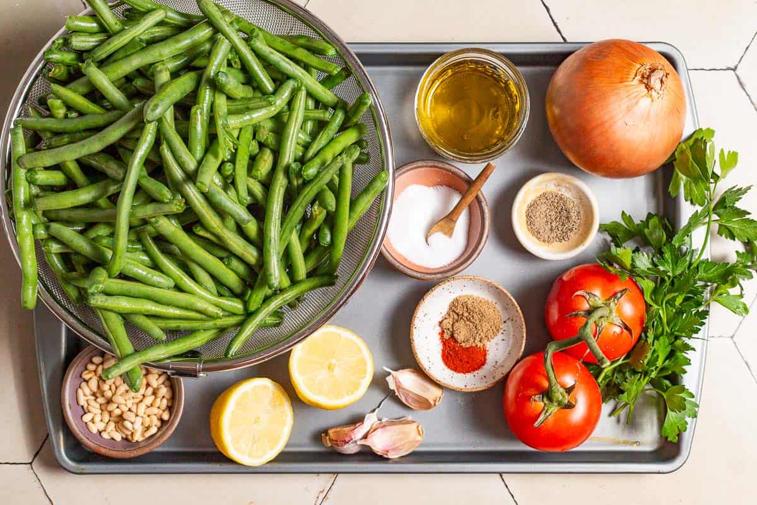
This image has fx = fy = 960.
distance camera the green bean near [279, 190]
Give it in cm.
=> 53.8 cm
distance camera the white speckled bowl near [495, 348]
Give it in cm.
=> 63.7 cm
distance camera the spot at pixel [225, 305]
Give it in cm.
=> 54.8 cm
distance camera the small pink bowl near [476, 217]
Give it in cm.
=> 62.7 cm
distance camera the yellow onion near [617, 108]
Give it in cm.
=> 58.9 cm
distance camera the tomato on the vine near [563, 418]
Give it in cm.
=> 59.5 cm
